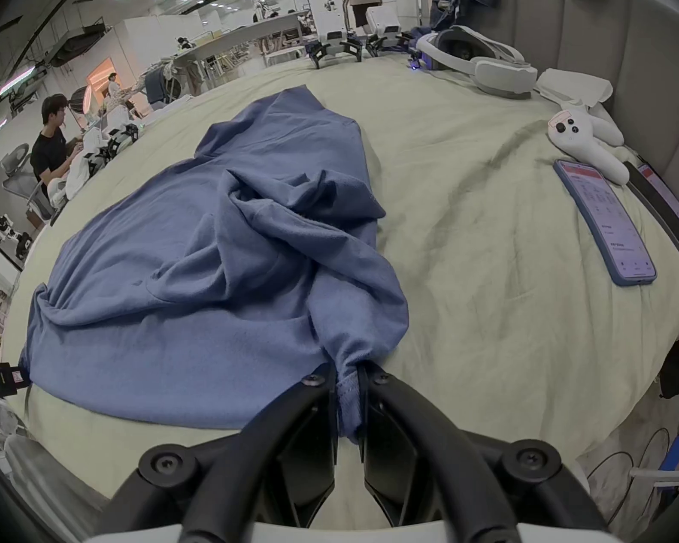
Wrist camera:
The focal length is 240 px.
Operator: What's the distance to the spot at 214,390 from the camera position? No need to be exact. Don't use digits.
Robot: thirteen centimetres
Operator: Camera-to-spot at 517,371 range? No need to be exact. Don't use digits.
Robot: ten centimetres
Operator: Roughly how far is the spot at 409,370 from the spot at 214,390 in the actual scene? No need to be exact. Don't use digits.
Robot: twelve centimetres
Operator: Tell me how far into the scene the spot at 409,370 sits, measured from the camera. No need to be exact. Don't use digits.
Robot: twelve centimetres
